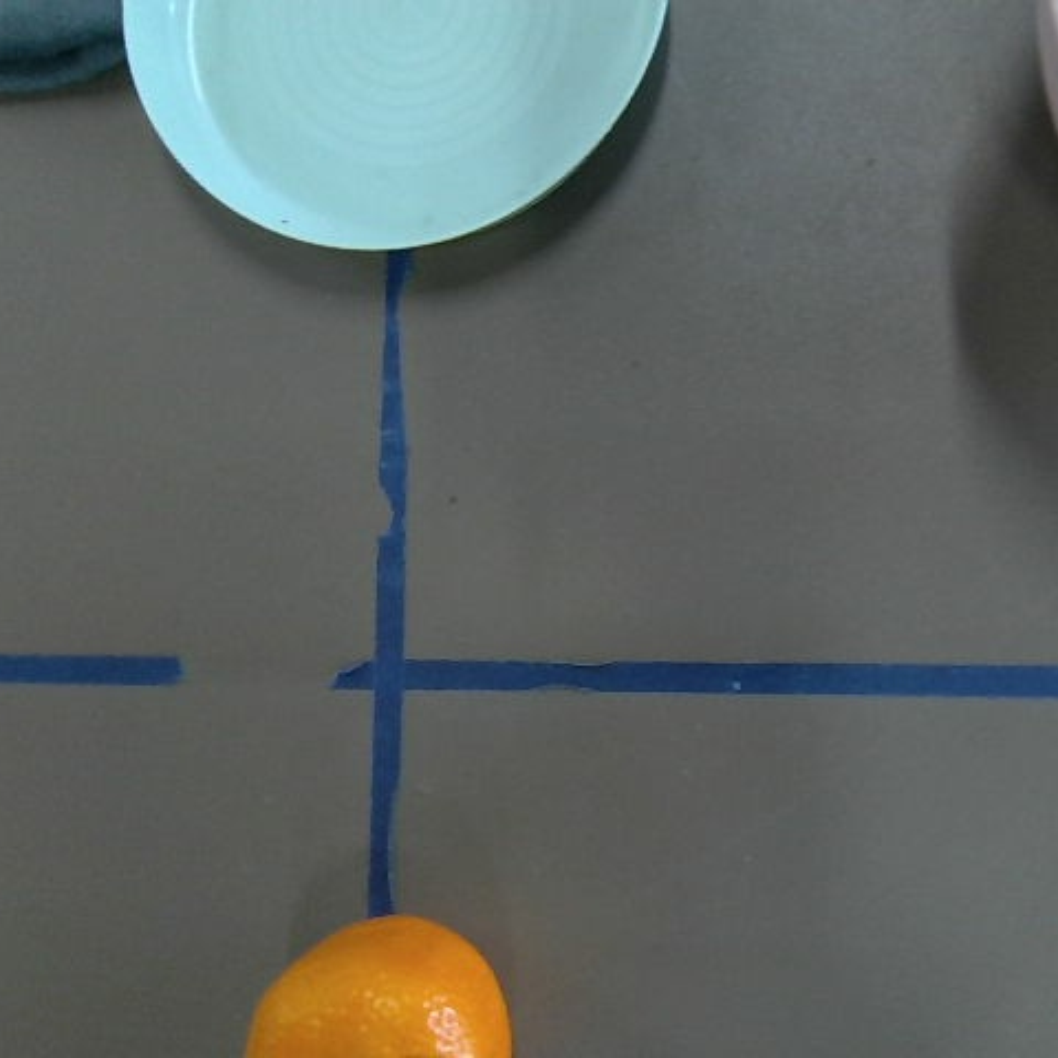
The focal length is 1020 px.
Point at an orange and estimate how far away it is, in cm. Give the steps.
Position in the image: (393, 986)
Edge pixels: (272, 986), (499, 986)
Apparent size = 499 - 272 = 227 px
True size ≈ 6.4 cm
Depth = focal length · true size / apparent size = 1020 · 6.4 / 227 = 28.8 cm
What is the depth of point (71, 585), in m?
0.35
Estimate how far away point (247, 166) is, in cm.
34.5
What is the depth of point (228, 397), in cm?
34.9
